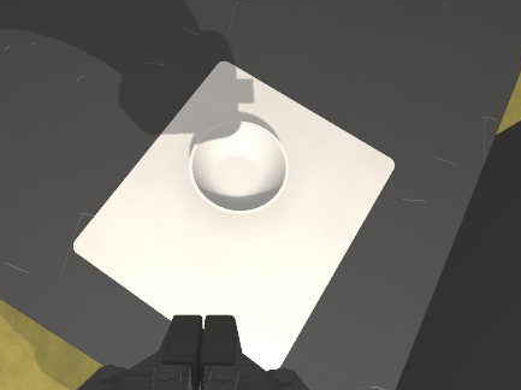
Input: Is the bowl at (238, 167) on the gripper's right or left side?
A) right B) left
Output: A
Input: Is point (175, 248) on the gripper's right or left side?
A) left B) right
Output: A
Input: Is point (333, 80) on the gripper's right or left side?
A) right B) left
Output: A
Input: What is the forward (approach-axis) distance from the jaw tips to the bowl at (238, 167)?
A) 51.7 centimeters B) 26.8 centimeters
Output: B
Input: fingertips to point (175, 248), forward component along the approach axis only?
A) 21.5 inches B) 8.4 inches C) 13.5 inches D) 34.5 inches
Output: B
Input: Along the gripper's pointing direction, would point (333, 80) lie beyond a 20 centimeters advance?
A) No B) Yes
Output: B
